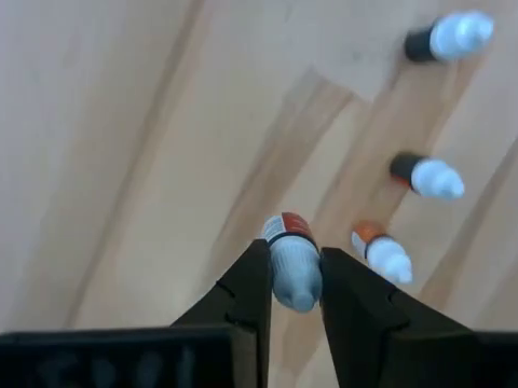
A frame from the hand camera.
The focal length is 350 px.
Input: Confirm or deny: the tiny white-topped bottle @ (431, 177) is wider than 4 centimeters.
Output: nope
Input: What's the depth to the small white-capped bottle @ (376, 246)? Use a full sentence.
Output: Measured from the camera, the small white-capped bottle @ (376, 246) is 17.4 centimeters away.
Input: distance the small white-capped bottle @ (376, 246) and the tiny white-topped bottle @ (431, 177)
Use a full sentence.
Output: Between the small white-capped bottle @ (376, 246) and the tiny white-topped bottle @ (431, 177), the distance is 4.2 centimeters.
